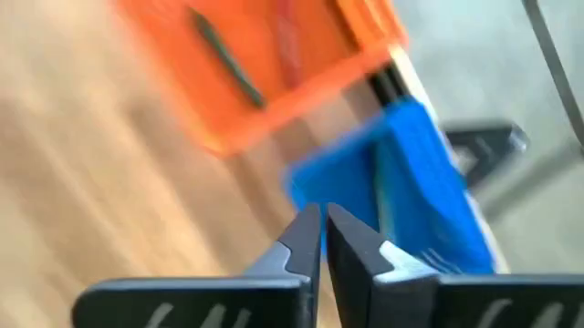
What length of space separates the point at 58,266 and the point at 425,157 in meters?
0.278

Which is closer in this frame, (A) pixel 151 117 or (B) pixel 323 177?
(A) pixel 151 117

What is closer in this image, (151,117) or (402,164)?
(151,117)

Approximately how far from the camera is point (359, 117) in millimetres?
255

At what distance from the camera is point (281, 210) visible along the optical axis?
24.5 cm

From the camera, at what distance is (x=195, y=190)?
0.749 ft

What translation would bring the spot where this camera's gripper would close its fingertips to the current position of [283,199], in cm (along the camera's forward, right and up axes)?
(13.6, -2.2, -1.1)

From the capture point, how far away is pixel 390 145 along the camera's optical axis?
0.236m

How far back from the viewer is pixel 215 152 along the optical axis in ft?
0.754

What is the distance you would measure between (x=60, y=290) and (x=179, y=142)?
13.6 cm

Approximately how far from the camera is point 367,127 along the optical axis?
0.833 ft

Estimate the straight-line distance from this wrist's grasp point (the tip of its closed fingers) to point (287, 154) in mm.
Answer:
138

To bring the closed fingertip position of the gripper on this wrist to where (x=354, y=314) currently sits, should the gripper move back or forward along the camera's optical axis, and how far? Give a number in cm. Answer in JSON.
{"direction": "back", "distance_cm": 3.9}

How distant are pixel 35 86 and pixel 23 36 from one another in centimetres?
3.2

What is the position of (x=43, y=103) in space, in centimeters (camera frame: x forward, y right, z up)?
(20.1, -17.5, 4.2)

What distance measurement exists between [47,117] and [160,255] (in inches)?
4.90

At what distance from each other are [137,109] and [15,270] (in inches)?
5.47

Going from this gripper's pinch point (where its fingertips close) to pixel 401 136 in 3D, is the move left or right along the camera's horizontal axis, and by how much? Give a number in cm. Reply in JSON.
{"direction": "right", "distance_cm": 6.6}

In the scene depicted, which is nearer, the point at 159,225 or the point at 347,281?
the point at 347,281

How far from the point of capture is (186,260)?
23.0 centimetres

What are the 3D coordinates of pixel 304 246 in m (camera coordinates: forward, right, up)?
(0.070, 0.002, -0.020)

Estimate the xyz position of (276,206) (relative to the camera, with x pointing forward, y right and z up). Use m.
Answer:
(0.244, -0.018, -0.035)

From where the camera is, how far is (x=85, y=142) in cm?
20.9

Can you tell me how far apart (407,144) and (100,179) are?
8.86 inches

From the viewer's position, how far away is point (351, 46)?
247mm
